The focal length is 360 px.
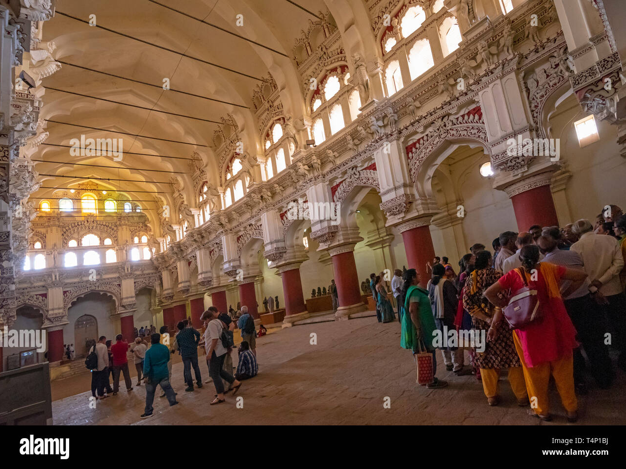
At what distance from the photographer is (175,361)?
10948 millimetres

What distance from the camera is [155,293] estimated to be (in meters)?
26.5

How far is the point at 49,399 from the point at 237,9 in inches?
482

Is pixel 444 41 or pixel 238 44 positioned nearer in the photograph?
pixel 444 41

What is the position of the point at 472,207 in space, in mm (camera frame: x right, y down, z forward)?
(5520, -934, 12470)

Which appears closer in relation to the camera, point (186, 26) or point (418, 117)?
point (418, 117)

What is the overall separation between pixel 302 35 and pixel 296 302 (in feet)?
32.2

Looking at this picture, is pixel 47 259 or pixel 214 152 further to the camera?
pixel 47 259

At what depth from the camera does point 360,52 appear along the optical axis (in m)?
10.5

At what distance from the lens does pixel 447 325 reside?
4.36 meters

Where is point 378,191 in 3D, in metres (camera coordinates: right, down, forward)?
(1.90, -1.24, 10.46)

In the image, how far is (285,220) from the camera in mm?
14058

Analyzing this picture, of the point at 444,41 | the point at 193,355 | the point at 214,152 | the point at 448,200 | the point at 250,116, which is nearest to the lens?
the point at 193,355

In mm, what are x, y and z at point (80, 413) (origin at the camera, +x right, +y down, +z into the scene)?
(-4336, 3336, 6718)

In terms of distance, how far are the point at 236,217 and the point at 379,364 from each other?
12.7 metres

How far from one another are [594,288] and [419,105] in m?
7.15

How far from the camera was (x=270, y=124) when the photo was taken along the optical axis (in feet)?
48.8

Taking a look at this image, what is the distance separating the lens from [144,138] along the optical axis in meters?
18.9

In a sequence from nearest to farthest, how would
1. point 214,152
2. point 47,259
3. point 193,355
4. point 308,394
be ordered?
point 308,394 < point 193,355 < point 214,152 < point 47,259

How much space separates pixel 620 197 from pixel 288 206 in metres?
9.94

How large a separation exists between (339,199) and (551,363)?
9.24 m

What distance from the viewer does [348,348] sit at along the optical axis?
7181 millimetres

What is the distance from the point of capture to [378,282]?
8995mm
